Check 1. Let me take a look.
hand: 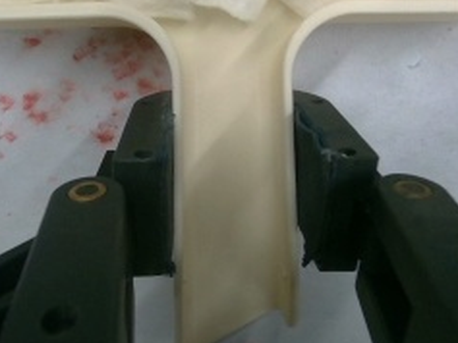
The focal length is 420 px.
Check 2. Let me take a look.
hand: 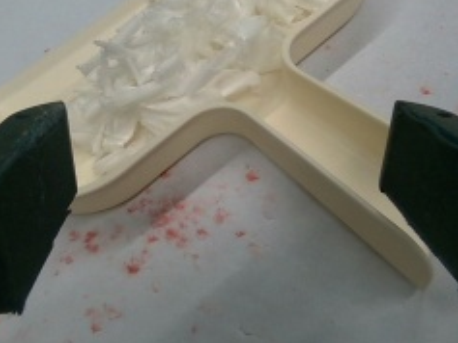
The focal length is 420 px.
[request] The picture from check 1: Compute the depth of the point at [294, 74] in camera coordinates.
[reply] Around 10.6 centimetres.
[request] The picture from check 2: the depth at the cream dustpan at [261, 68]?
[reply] Close to 15.3 centimetres.
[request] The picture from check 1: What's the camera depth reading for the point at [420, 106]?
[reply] It's about 11.1 centimetres away.
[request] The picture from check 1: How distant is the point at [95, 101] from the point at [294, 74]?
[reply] The distance is about 5.2 centimetres.
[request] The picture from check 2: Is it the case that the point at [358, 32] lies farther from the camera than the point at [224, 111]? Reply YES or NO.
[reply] YES
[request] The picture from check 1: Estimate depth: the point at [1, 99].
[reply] I'd estimate 10.5 centimetres.
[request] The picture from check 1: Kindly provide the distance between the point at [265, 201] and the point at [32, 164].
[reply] Around 6.2 centimetres.
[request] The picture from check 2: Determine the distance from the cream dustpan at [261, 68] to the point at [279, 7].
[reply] Around 3.1 centimetres.
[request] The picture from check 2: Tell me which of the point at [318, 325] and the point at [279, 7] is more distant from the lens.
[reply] The point at [279, 7], I'd say.
